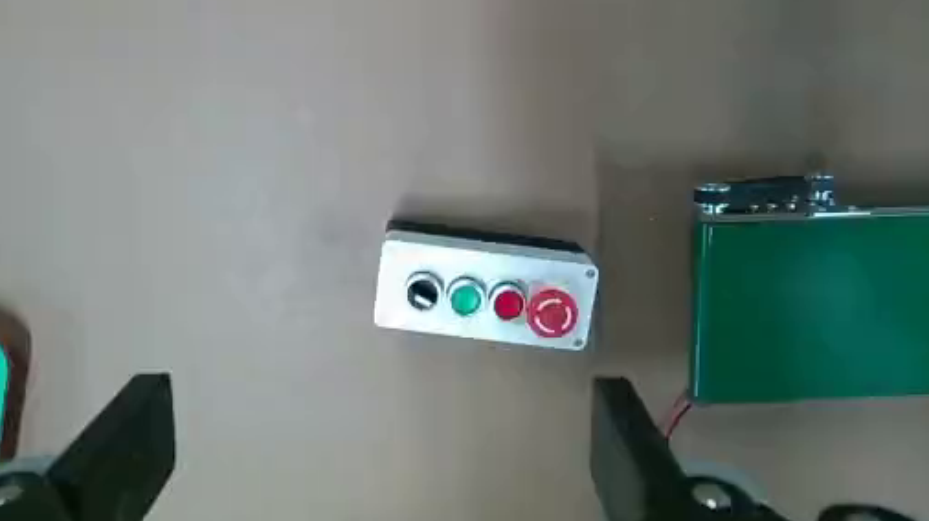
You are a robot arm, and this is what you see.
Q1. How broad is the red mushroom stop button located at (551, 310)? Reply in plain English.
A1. I'd put it at 1.5 in.

